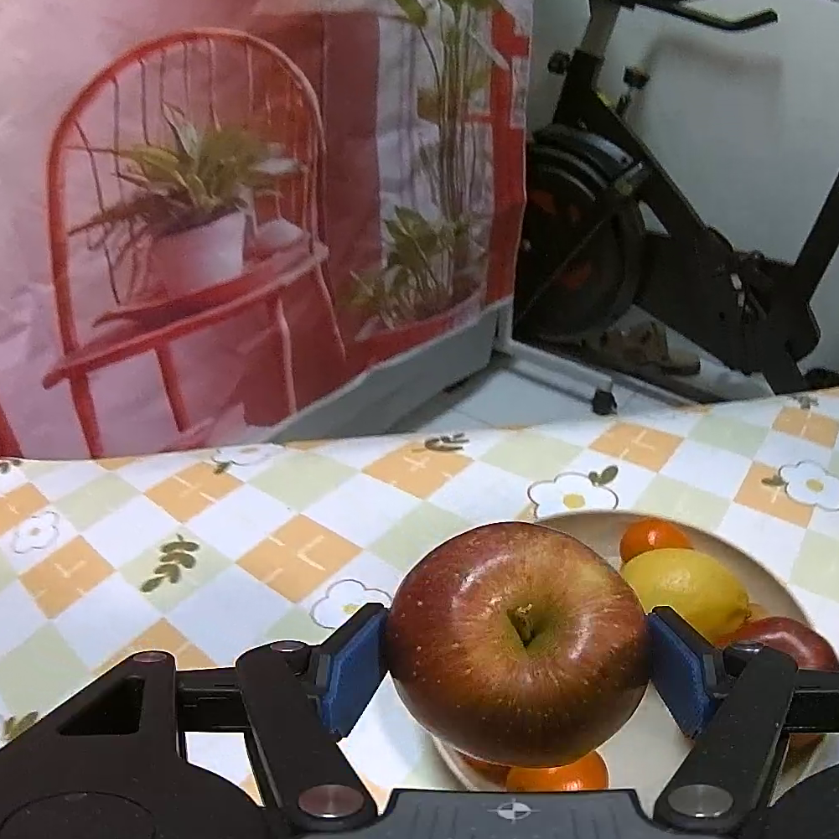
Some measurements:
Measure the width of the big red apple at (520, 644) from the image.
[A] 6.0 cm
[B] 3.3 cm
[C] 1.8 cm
A

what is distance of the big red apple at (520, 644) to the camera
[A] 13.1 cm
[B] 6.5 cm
A

